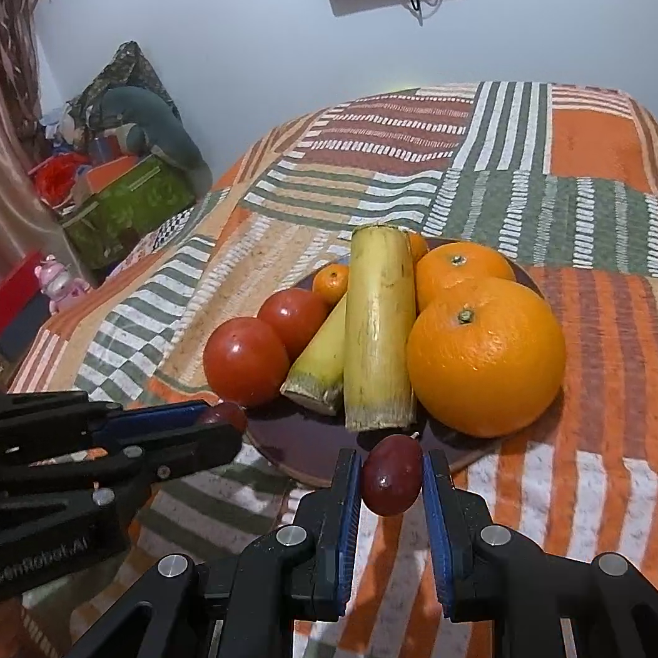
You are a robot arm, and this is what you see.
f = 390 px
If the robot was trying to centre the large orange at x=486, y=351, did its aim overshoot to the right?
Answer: no
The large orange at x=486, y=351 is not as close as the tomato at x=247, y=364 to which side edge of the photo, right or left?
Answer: left
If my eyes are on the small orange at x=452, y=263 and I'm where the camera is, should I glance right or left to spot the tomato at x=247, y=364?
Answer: left
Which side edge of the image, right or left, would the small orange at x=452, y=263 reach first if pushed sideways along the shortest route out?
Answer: right
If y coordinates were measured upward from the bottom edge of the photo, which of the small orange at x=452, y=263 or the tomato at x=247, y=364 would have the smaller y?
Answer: the tomato
